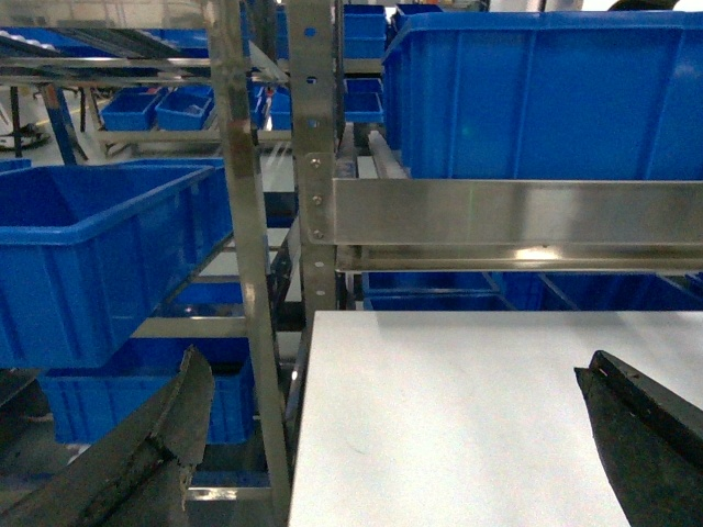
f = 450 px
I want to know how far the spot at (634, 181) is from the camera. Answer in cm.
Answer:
Roughly 42.6 cm from the viewpoint.
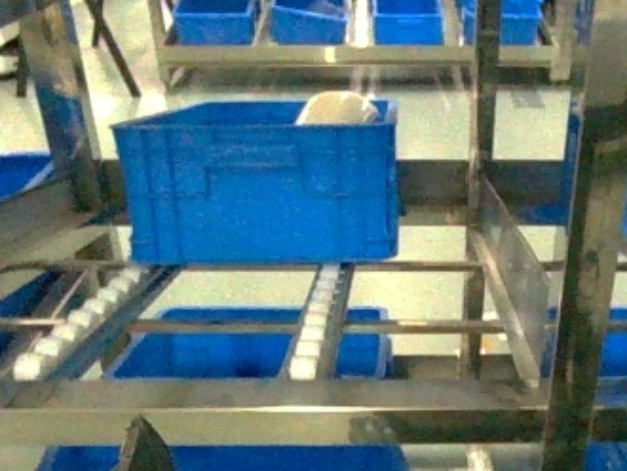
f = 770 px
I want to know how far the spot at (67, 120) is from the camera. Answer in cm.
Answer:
Roughly 128.5 cm from the viewpoint.
